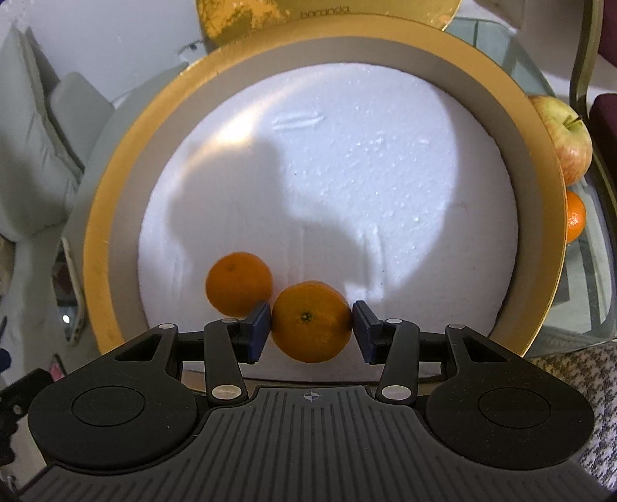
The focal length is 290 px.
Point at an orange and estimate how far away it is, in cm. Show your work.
Location: (238, 281)
Edges: (210, 303), (266, 264)
Span in pixels = sqrt((266 - 210)^2 + (303 - 264)^2) = 68 px
Physical span: about 4.6 cm
Distance = focal length * physical span / span in pixels = 290 * 4.6 / 68 = 19.6 cm
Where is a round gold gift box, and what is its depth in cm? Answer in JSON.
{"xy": [418, 49], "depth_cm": 21.1}
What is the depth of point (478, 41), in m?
0.329
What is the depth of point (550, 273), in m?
0.110
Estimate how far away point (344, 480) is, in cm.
3.5
